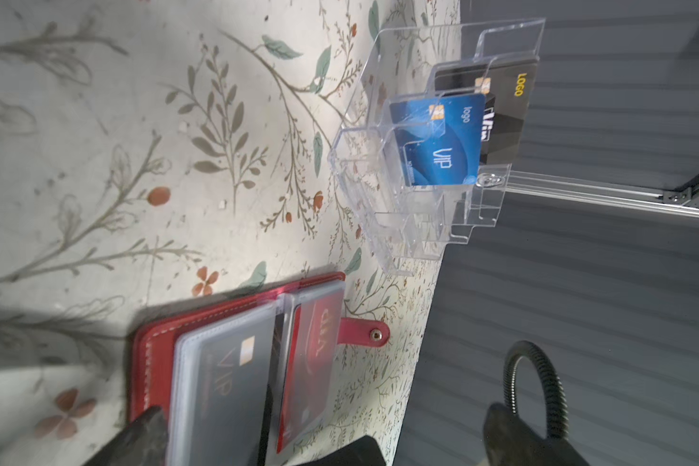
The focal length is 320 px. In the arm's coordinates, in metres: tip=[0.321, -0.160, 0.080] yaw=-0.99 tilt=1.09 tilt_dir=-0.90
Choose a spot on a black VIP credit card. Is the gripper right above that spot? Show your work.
Black VIP credit card: at (229, 388)
Spot straight below the gripper: (201, 361)
Offset right in the image: about 0.011 m
Offset up in the image: about -0.022 m
Image right, in the arm's axes = (cos(yaw), sin(yaw)) = (cos(-0.99), sin(-0.99)) = (0.549, -0.836)
Image up, in the arm's axes = (-sin(yaw), cos(yaw)) = (0.836, 0.549)
Move = offset right * image right + offset up * image up = 0.011 * (0.549, -0.836) + (-0.022) * (0.836, 0.549) = (-0.012, -0.021) m
New position = tip + move = (0.321, -0.160) + (-0.012, -0.021) = (0.309, -0.181) m
Distance to move = sqrt((-0.012)^2 + (-0.021)^2) = 0.024 m
Lined up (within 0.02 m)? 0.024 >= 0.02, so no
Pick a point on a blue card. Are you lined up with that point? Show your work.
Blue card: at (441, 143)
Spot straight below the gripper: (201, 361)
Offset right in the image: about 0.172 m
Offset up in the image: about 0.058 m
Image right, in the arm's axes = (cos(yaw), sin(yaw)) = (cos(-0.99), sin(-0.99)) = (0.549, -0.836)
Image up, in the arm's axes = (-sin(yaw), cos(yaw)) = (0.836, 0.549)
Move = offset right * image right + offset up * image up = 0.172 * (0.549, -0.836) + 0.058 * (0.836, 0.549) = (0.143, -0.112) m
New position = tip + move = (0.321, -0.160) + (0.143, -0.112) = (0.464, -0.272) m
Distance to move = sqrt(0.143^2 + (-0.112)^2) = 0.182 m
Lined up (within 0.02 m)? 0.182 >= 0.02, so no
